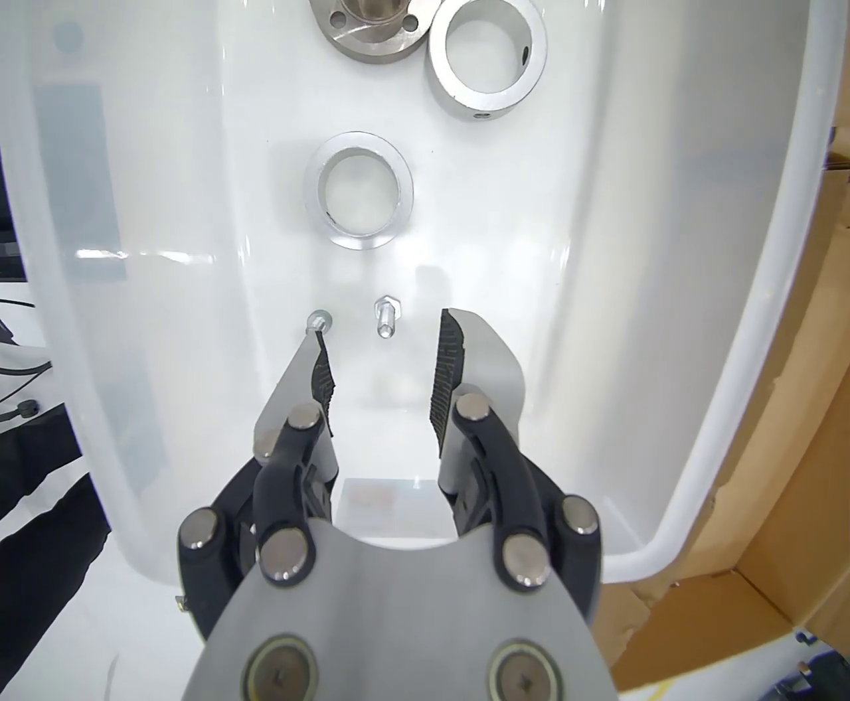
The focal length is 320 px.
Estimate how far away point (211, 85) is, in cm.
13.8
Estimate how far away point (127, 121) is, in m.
0.11
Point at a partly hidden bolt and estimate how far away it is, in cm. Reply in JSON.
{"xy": [318, 320], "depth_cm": 17.6}
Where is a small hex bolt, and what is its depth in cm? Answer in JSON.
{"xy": [386, 317], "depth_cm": 17.8}
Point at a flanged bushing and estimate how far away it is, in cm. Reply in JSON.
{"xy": [374, 28], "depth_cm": 12.4}
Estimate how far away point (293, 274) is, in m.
0.17
